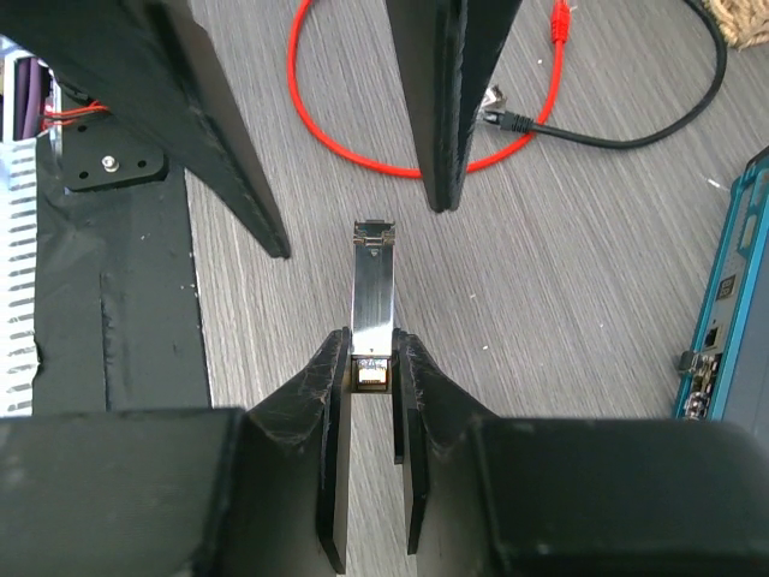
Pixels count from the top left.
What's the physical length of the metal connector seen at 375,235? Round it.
Measured end to end, the metal connector seen at 375,235 is approximately 2 in.
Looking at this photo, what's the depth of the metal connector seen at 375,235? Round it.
The range from the camera to the metal connector seen at 375,235 is 6 in.
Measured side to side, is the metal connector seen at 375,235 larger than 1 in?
No
